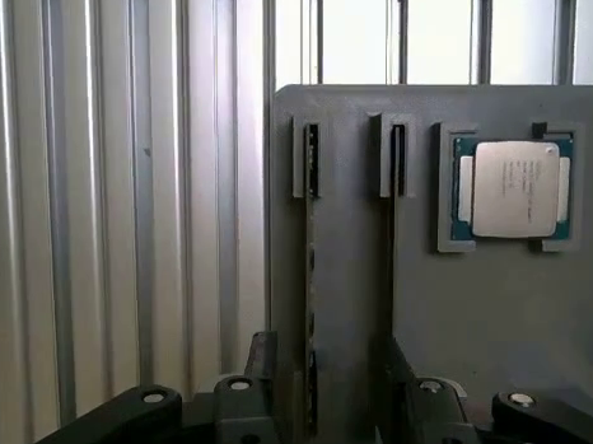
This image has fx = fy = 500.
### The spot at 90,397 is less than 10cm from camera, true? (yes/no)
No

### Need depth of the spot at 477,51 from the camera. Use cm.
23.5cm

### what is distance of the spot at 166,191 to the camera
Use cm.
23.6cm

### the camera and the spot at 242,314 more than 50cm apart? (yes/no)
No

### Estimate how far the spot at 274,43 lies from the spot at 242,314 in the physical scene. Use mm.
129mm

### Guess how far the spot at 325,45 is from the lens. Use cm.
23.0cm

